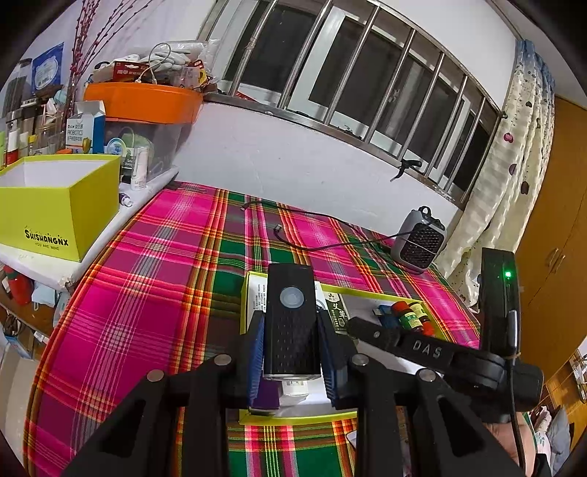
[INFO] the spot at (310, 363) distance from viewpoint: 10 centimeters
[INFO] d(the spot at (428, 153), the spot at (207, 171)): 80 centimeters
[INFO] distant one of the spot at (428, 153), the spot at (255, 267): The spot at (428, 153)
[INFO] sensor-to-spot at (207, 171) distance: 58 centimeters
[INFO] less depth (the spot at (329, 250) vs the spot at (264, 103)): The spot at (329, 250)
[INFO] the spot at (240, 429) z-depth: 13 centimeters
